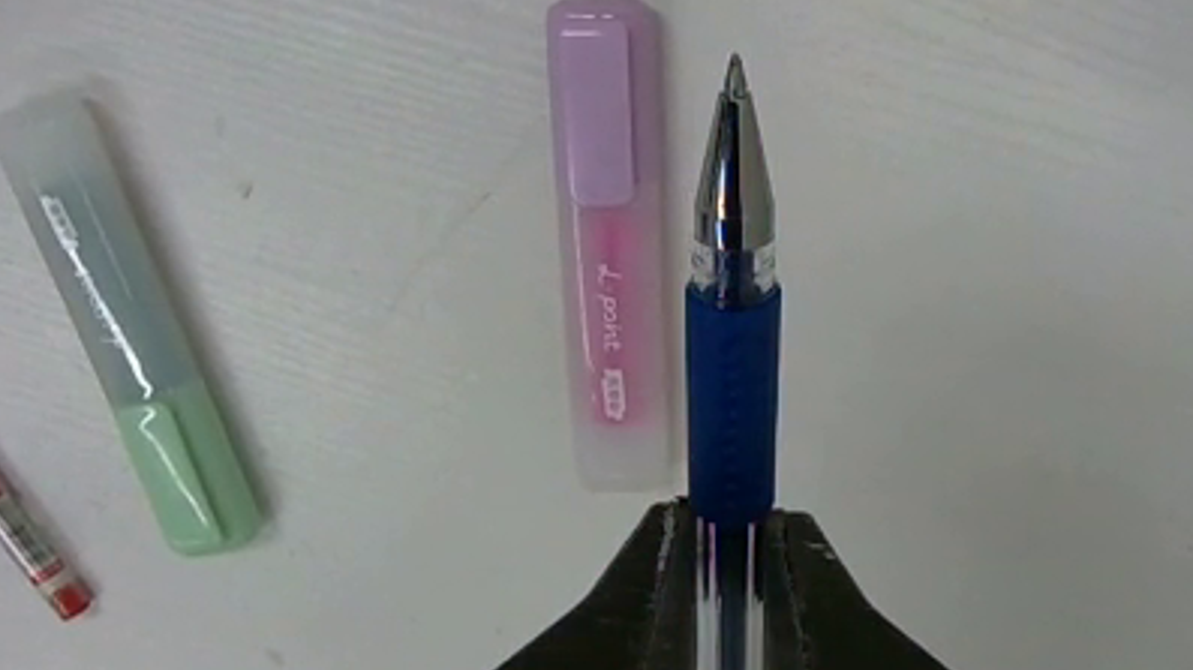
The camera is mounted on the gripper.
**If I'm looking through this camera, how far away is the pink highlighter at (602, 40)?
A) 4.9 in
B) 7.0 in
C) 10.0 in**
C

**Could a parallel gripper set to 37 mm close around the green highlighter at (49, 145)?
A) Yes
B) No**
A

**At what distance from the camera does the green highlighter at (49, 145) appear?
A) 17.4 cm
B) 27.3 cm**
B

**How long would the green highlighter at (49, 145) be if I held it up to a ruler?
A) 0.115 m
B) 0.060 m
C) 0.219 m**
A

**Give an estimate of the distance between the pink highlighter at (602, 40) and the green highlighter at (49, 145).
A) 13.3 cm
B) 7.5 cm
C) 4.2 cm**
A

